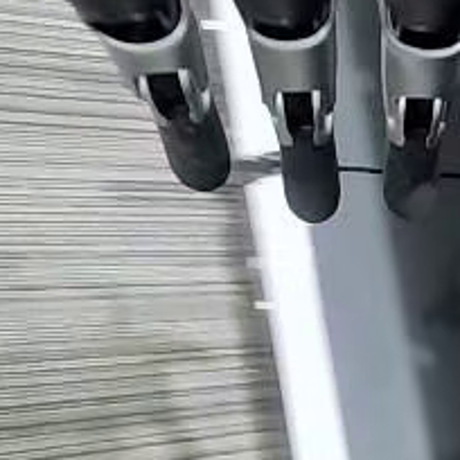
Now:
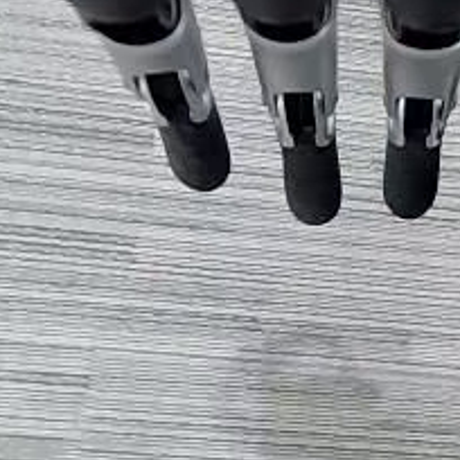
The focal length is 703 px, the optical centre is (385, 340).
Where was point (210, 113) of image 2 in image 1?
on the gripper
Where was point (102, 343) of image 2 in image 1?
out of view
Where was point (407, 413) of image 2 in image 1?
[36, 343]
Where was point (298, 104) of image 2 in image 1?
on the gripper
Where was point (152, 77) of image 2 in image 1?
on the gripper
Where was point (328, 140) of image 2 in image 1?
on the gripper
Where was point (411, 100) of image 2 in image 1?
on the gripper
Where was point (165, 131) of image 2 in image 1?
on the gripper
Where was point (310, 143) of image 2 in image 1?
on the gripper
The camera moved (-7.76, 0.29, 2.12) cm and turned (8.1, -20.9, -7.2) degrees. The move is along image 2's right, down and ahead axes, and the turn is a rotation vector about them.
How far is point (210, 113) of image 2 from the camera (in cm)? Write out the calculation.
Match in image 1: it moves with the camera, so can't triangulate
Estimated depth ≈ 15.0 cm
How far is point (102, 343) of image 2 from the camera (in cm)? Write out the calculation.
Match in image 1: out of view, so can't triangulate
Estimated depth ≈ 57.9 cm
